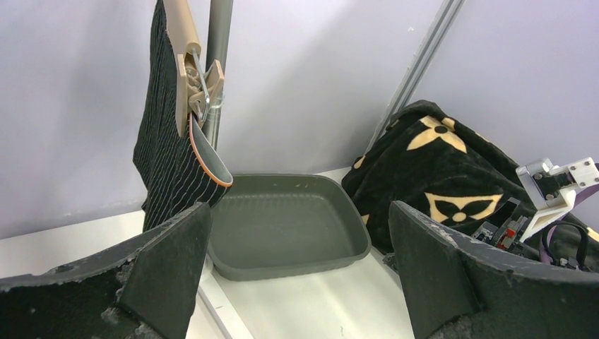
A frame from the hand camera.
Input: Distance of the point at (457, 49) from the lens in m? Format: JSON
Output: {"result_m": 0.733}
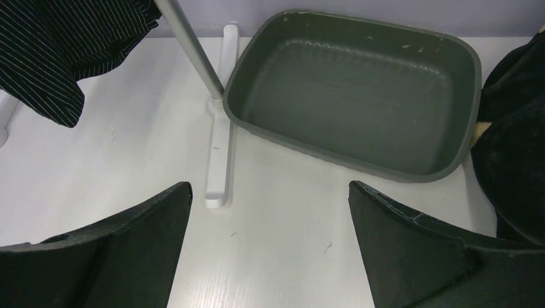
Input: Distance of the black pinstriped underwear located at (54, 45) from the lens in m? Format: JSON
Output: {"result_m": 0.267}
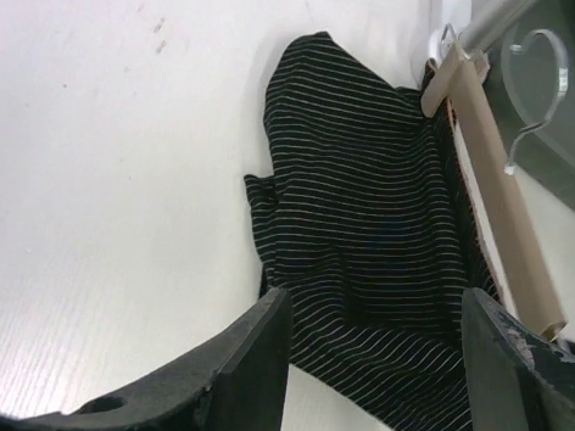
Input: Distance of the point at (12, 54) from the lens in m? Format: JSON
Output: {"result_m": 0.347}
